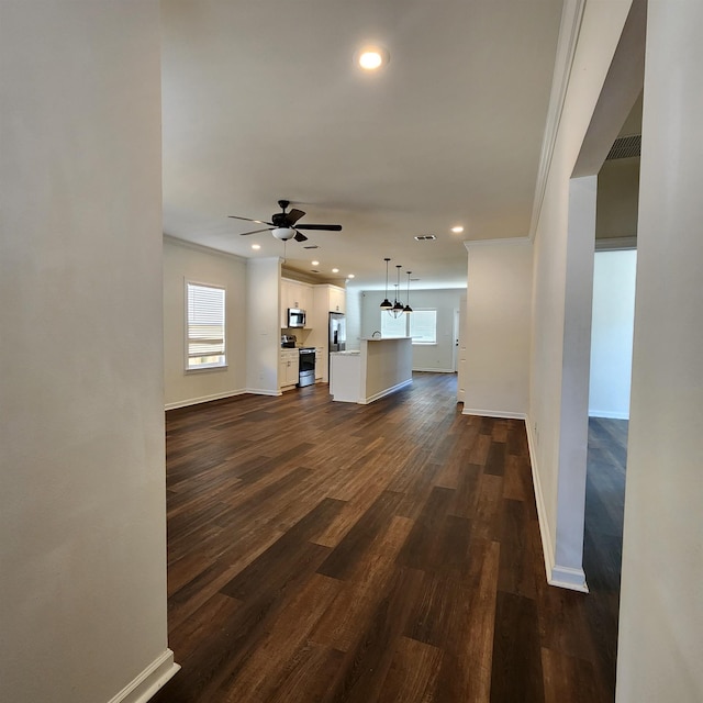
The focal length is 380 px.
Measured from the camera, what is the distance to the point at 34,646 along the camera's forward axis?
106 cm

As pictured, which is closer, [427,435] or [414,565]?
[414,565]

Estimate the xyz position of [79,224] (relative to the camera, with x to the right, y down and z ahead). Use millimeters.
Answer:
(-806, -376, 1139)

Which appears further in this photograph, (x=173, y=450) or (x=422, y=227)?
(x=422, y=227)

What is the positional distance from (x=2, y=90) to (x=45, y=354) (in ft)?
2.16

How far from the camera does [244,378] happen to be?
7.79m

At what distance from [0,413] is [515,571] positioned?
238 centimetres

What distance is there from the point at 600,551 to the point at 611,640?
0.78m

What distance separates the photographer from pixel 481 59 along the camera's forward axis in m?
2.03

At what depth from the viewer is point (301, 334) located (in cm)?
931

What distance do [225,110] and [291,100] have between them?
461mm

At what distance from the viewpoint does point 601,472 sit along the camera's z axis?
3.62 m

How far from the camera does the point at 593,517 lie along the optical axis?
9.02ft

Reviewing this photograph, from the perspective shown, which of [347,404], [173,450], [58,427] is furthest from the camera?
[347,404]

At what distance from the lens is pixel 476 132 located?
2.73 m

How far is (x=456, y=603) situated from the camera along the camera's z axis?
1.87 meters

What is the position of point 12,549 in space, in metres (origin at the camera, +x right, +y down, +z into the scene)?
(-0.88, 0.51, 1.00)

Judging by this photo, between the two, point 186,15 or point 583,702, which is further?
point 186,15

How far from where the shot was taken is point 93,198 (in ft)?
3.84

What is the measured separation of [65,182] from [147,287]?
38cm

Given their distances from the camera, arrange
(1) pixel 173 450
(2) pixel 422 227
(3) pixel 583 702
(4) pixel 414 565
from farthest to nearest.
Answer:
1. (2) pixel 422 227
2. (1) pixel 173 450
3. (4) pixel 414 565
4. (3) pixel 583 702

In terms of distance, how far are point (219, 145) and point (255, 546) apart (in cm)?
290

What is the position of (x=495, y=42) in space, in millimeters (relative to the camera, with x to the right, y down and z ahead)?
(715, -1530, 1901)
